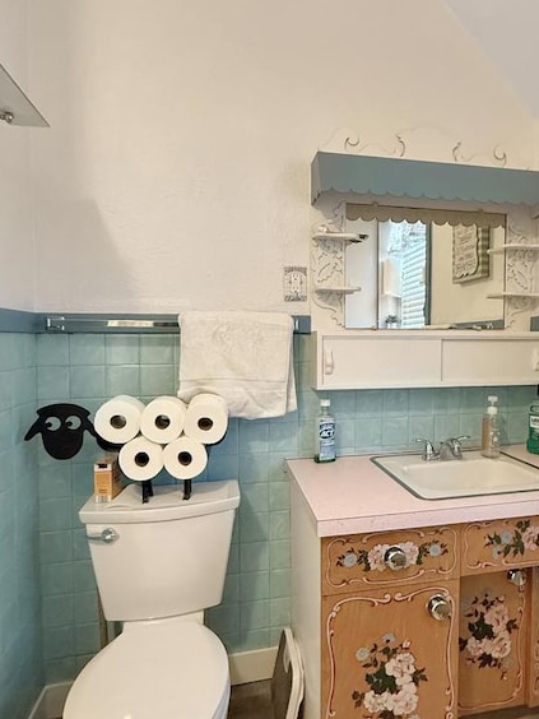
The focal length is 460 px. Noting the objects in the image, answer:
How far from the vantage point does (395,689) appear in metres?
1.17

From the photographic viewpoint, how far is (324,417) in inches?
64.1

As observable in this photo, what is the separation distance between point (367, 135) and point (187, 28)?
26.6 inches

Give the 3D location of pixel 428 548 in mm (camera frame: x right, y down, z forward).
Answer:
(428, 507, 1172)

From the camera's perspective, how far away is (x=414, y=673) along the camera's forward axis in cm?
117

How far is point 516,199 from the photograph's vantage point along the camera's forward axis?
1.59 m

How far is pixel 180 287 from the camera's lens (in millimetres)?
1619

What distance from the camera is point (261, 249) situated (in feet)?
5.41

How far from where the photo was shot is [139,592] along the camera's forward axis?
52.7 inches

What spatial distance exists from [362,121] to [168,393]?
1.18 metres

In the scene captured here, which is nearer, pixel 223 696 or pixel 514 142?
pixel 223 696

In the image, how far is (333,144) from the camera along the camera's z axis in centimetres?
168

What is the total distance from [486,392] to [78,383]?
1.49 meters

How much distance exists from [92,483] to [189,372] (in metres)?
0.51

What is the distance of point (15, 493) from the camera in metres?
1.42

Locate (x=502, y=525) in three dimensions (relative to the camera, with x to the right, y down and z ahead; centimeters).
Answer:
(66, 47, 121)

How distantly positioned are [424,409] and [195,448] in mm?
884

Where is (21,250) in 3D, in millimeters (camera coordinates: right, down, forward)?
(-725, -316, 1487)

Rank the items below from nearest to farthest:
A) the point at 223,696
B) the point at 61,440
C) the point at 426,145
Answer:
1. the point at 223,696
2. the point at 61,440
3. the point at 426,145

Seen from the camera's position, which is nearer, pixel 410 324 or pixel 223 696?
pixel 223 696

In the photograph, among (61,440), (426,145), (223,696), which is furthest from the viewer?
(426,145)

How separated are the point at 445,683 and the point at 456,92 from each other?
197cm
